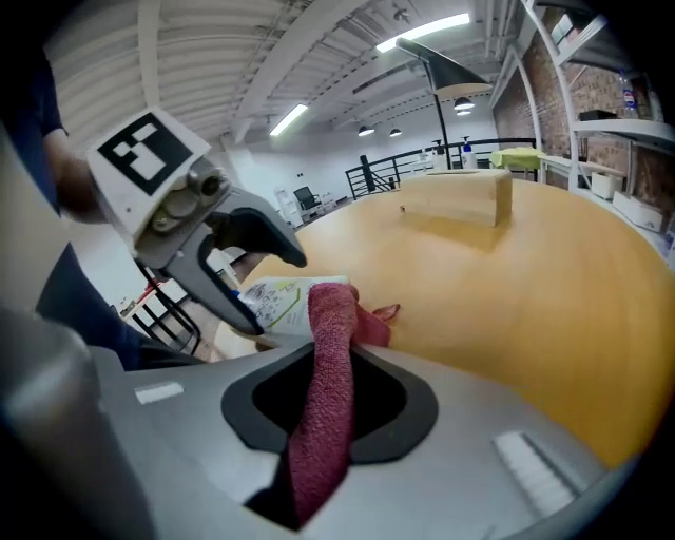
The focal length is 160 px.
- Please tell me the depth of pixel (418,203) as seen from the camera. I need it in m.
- Around 0.343 m.
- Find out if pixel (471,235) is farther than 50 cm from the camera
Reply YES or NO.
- NO.
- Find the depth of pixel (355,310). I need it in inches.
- Around 4.3 in.
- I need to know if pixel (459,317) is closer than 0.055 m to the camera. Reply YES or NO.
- NO.
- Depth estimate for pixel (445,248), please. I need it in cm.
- Around 21.2 cm.
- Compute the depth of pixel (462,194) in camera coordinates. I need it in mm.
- Around 235 mm.
